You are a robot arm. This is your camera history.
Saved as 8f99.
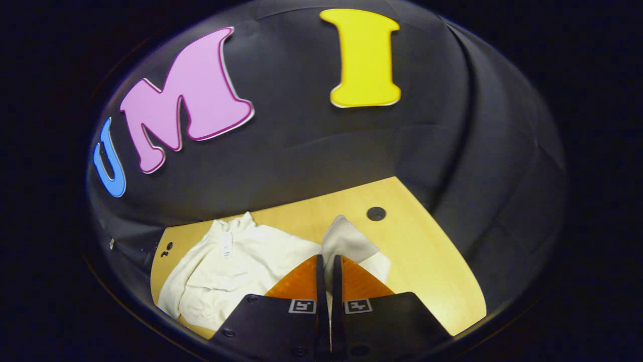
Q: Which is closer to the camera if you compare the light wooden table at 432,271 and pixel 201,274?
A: the light wooden table at 432,271
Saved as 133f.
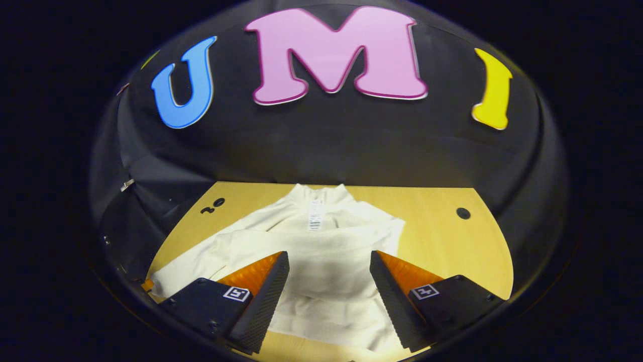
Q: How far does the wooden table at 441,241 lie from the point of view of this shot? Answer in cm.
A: 30.9 centimetres
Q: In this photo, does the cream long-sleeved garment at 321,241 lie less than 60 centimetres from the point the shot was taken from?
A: yes
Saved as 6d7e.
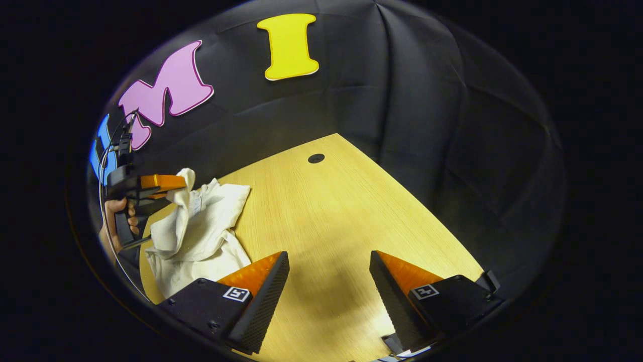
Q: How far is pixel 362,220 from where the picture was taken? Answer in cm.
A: 31.1 centimetres
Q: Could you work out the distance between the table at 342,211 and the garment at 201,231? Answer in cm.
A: 38.0 centimetres
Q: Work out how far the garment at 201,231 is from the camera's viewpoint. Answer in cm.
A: 33.2 centimetres
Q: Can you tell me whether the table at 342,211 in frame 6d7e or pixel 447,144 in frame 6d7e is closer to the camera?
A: the table at 342,211 in frame 6d7e
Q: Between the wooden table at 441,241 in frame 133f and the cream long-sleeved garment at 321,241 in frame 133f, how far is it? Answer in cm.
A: 31.5 centimetres
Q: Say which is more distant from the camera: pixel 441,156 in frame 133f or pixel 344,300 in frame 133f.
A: pixel 441,156 in frame 133f
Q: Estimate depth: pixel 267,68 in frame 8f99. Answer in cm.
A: 21.3 centimetres
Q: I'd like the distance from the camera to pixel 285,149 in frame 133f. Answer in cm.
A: 43.2 centimetres
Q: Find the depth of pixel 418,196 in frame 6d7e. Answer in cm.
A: 68.1 centimetres
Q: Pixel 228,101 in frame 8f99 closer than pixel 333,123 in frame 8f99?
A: yes
